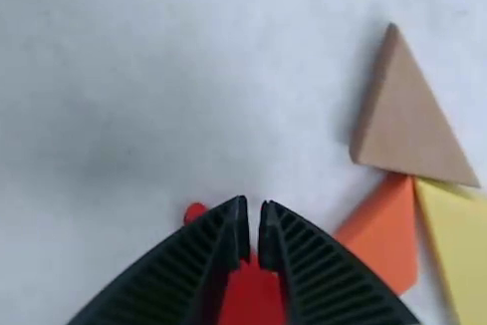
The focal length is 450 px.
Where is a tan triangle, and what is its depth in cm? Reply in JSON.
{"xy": [400, 117], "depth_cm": 10.7}
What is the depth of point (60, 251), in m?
0.14
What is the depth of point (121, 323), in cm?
8.4
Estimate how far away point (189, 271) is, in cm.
9.7
